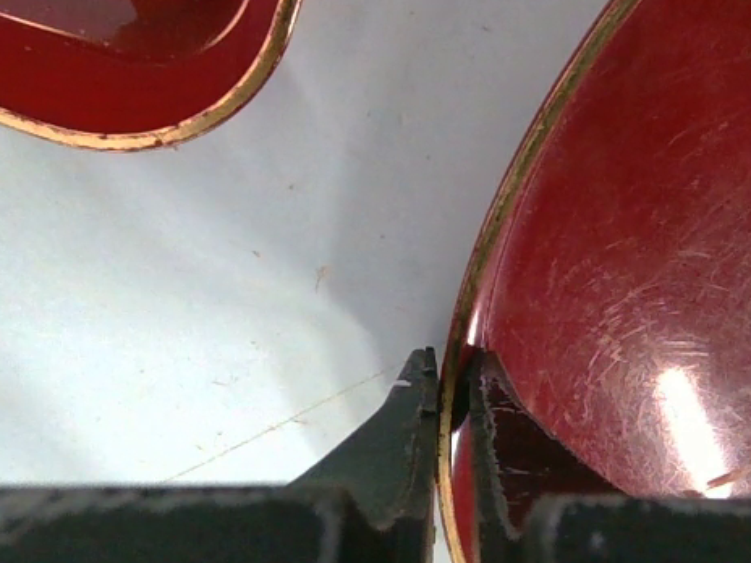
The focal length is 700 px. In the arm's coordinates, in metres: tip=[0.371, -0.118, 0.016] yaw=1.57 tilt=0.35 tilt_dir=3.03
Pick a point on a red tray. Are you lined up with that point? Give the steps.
Red tray: pixel (76, 10)
Spot straight below the gripper: (458, 356)
Gap right in the image ≈ -0.062 m
Gap up in the image ≈ 0.073 m
Image right, in the arm's axes = (cos(yaw), sin(yaw)) = (cos(1.57), sin(1.57)) = (0.001, 1.000)
Image up, in the arm's axes = (-sin(yaw), cos(yaw)) = (-1.000, 0.001)
Move = gap right × image right + gap up × image up = -0.062 × (0.001, 1.000) + 0.073 × (-1.000, 0.001) = (-0.073, -0.062) m
Goal = tip + move = (0.371, -0.118) + (-0.073, -0.062) = (0.298, -0.180) m
Distance to move = √((-0.073)² + (-0.062)²) = 0.096 m
Lined up (within 0.02 m)? 0.096 ≥ 0.02, so no
